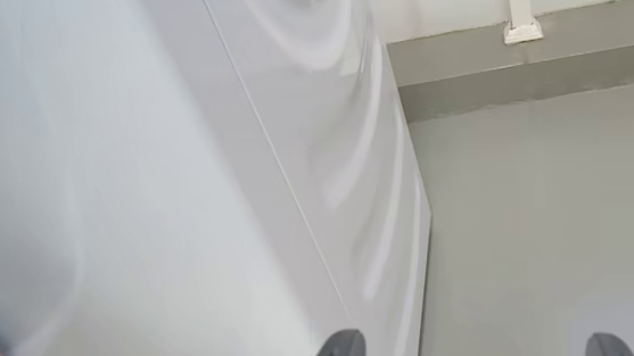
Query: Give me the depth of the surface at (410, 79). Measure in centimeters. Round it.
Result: Approx. 89 centimeters.
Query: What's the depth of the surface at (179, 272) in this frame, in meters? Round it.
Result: Approx. 0.31 meters.
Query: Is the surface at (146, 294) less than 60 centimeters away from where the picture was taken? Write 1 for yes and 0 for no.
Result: 1
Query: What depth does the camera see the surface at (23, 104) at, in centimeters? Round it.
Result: Approx. 28 centimeters.
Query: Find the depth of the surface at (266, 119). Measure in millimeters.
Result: Approx. 309 millimeters.
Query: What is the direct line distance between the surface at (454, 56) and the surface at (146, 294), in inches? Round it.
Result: Approx. 28 inches.
